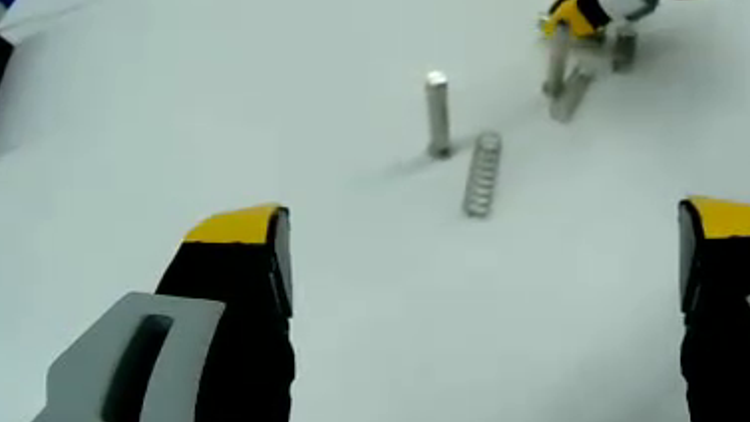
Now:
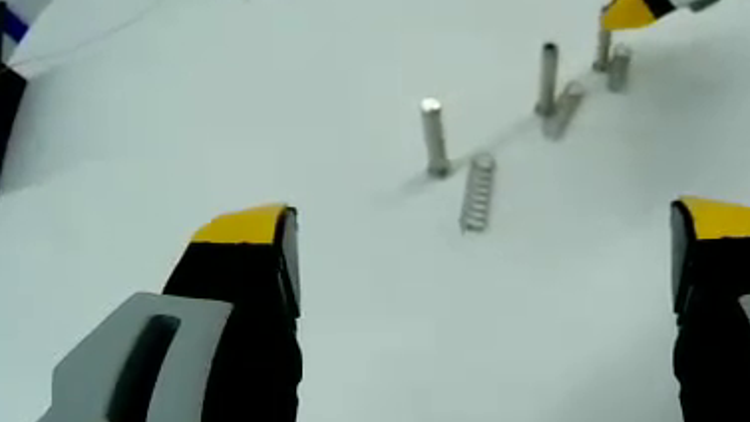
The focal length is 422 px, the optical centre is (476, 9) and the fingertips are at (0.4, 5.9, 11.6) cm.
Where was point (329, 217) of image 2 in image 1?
[323, 199]
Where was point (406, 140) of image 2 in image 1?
[407, 118]
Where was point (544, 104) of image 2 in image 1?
[552, 83]
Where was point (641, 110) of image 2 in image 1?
[649, 97]
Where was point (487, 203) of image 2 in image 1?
[491, 187]
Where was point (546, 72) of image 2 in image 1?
[555, 49]
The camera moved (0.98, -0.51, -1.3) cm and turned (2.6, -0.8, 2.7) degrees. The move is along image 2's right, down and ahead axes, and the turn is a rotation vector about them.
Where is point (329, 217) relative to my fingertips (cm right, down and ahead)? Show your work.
In image 1: (323, 199)
Lens distortion: too large to triangulate
Depth by eye ~ 22.8 cm
Right of the camera ~ -9.1 cm
Down from the camera ~ 12.9 cm
Offset = (right, down, depth) - fingertips = (-9.1, 12.9, 22.8) - (0.4, 5.9, 11.6) = (-9.5, 7.0, 11.2) cm
Would closing now pinch that exact spot? no
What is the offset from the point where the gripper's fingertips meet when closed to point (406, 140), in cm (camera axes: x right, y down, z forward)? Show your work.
In image 1: (407, 118)
Lens distortion: small
Corrected for the turn = (407, 118) rotated by (-2.6, 0.8, -2.7) degrees = (418, 141)
Shift in x = 418 - 406 = 12 px
Pixels from centre = 418 - 476 = -58 px
Depth = (focal length * move right - pixels from centre * move ahead) / shift = (422 * 0.98 - (-58) * (-1.3)) / 12 = (413.56 - 75.4) / 12 = 338.16 / 12 = 28.2 cm
Right of the camera ~ -4.8 cm
Down from the camera ~ 9.1 cm
Offset = (right, down, depth) - fingertips = (-4.8, 9.1, 28.2) - (0.4, 5.9, 11.6) = (-5.2, 3.2, 16.6) cm
Would closing now pinch that exact spot? no
